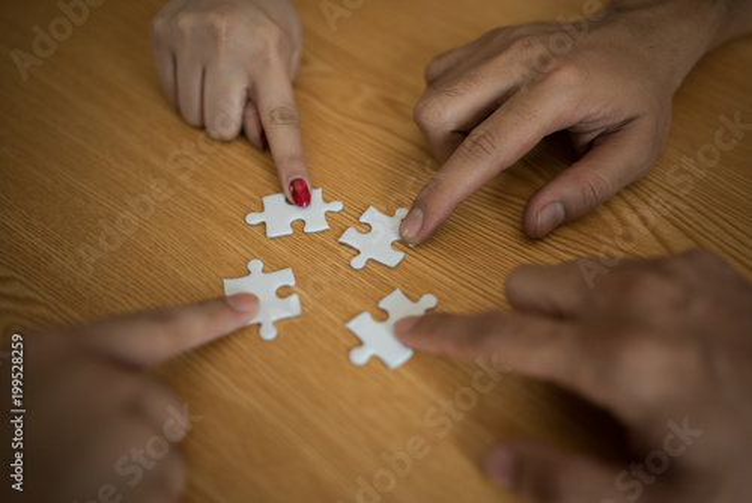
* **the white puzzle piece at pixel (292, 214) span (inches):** 1.7
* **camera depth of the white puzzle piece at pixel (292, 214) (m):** 0.319
